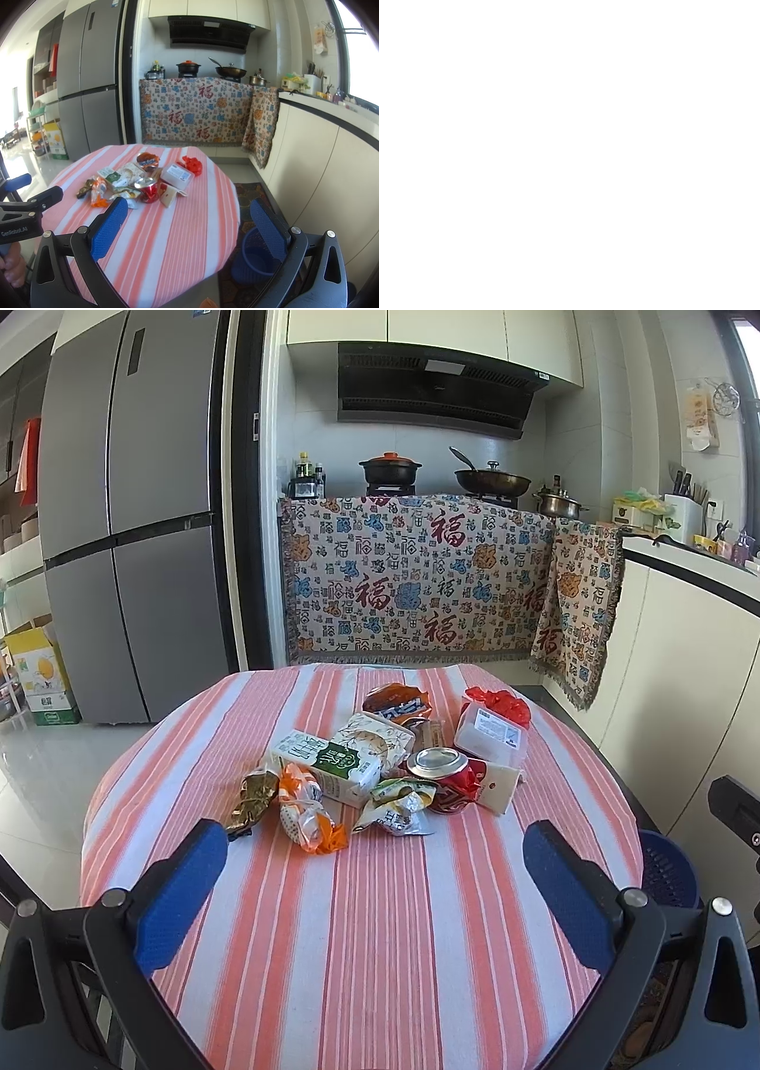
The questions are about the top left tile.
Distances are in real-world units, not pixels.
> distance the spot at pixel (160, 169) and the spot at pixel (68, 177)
~36.2 cm
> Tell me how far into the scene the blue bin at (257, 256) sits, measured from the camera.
Looks like 55.4 cm.
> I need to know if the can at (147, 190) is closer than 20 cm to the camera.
no
